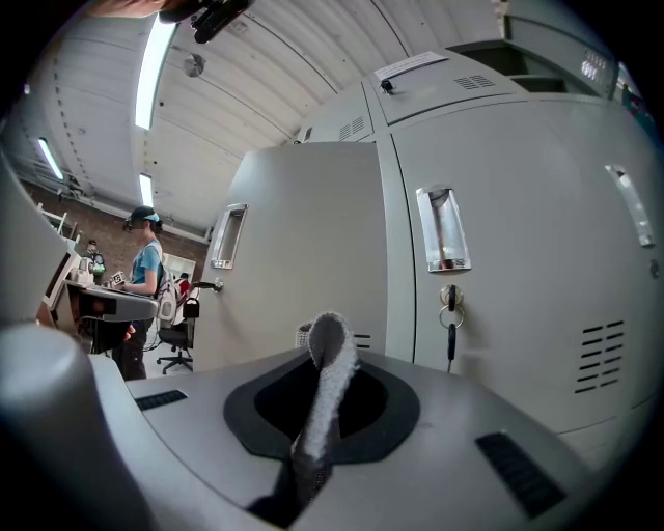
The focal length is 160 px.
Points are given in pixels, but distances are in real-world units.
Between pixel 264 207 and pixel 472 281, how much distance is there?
0.893 feet

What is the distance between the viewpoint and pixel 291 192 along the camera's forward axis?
0.718 feet

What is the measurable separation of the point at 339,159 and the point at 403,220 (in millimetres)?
154

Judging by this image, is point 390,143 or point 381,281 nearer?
point 381,281

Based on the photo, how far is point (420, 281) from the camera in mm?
148

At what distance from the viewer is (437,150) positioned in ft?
0.52

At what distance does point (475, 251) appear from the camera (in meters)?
0.12

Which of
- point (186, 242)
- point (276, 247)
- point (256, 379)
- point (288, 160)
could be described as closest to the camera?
point (256, 379)

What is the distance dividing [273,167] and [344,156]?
0.13m

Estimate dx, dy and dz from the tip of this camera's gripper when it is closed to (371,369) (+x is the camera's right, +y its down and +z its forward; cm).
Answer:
(3.0, 0.2, -3.1)

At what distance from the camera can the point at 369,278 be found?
175 millimetres

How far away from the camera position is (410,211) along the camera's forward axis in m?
0.17

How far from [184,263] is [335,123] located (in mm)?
4449

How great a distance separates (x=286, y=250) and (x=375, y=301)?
123mm

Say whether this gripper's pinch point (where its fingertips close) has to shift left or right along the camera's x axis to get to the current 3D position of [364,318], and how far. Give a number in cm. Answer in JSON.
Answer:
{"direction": "right", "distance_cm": 4.4}

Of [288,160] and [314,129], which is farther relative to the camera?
[314,129]

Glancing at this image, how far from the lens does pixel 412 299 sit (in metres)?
0.15

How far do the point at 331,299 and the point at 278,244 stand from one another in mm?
99

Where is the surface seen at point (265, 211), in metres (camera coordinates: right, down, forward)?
(-0.096, -0.086, 0.214)

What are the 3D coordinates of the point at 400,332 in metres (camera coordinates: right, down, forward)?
(0.073, 0.066, 0.148)

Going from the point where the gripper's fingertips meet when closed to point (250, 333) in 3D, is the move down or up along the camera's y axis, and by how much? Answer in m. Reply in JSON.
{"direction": "down", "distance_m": 0.025}

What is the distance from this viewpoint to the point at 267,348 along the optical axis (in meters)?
0.17

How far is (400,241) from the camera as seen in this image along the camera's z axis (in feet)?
0.57

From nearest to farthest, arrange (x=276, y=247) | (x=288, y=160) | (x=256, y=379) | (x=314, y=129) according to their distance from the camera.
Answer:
(x=256, y=379) < (x=276, y=247) < (x=288, y=160) < (x=314, y=129)

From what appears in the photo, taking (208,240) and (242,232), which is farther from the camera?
(208,240)

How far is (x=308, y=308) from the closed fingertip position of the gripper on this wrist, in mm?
70

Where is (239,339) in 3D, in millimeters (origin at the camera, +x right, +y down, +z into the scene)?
(-113, 88, 170)
